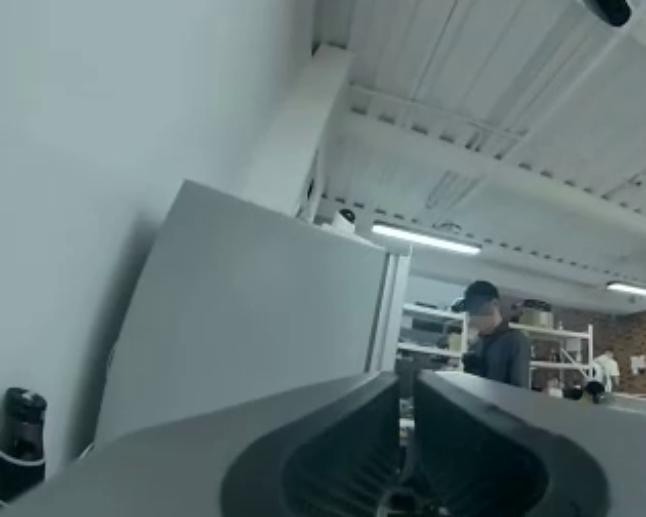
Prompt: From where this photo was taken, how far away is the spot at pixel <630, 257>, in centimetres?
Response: 280.2 centimetres.

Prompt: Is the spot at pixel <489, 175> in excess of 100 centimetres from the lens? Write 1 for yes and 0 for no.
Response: 1

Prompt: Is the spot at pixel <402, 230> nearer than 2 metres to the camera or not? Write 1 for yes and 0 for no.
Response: 0

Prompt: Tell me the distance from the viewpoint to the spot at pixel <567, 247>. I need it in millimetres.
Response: 3065 millimetres.

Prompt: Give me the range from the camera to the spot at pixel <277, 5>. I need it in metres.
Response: 1.001 metres.

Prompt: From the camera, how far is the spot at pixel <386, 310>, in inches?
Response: 27.5 inches.

